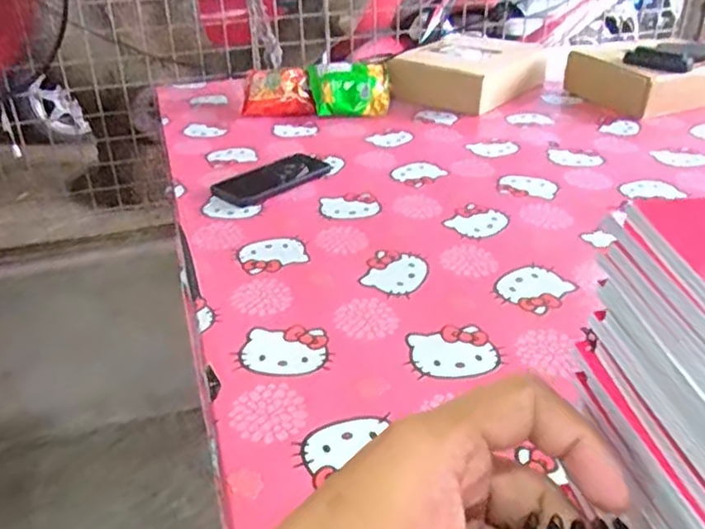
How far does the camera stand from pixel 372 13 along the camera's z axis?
1.52m

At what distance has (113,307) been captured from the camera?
5.283ft

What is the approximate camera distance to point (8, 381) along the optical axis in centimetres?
160.6

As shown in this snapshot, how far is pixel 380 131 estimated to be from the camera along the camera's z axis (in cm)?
112.2

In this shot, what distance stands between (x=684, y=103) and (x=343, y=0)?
29.29 inches

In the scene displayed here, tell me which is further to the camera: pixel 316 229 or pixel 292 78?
pixel 292 78

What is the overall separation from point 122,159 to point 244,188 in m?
0.71

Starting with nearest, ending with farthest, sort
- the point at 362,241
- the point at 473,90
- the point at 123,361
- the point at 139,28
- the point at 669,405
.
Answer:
1. the point at 669,405
2. the point at 362,241
3. the point at 473,90
4. the point at 139,28
5. the point at 123,361

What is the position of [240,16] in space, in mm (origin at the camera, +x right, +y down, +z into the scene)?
(-240, -530, 1409)

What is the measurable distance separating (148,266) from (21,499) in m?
0.69

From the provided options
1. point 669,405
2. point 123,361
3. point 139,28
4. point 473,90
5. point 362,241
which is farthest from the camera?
point 123,361

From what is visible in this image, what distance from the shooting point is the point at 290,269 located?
29.10 inches

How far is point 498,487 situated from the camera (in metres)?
0.20

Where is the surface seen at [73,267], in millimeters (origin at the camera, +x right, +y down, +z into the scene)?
(-645, 7, 1524)

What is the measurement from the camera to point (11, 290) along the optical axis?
1.50 metres

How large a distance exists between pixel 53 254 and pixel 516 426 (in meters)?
1.50

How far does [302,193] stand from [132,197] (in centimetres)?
78.8

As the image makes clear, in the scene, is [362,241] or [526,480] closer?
[526,480]

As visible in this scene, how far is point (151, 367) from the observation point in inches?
66.69

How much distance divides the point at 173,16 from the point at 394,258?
92.9 centimetres

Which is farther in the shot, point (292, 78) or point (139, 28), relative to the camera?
point (139, 28)

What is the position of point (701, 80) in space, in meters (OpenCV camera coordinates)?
(0.597, -0.315, 1.130)

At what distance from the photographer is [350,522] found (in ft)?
0.56
